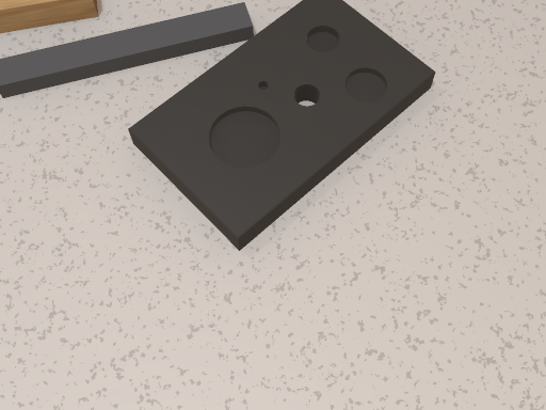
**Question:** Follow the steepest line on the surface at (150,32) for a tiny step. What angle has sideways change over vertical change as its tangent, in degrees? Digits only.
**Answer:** 90

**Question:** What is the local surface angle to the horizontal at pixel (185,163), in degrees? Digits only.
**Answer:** 0

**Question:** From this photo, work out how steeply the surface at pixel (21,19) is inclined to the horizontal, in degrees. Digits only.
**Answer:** 90

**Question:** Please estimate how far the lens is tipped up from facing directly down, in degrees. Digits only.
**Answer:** 26

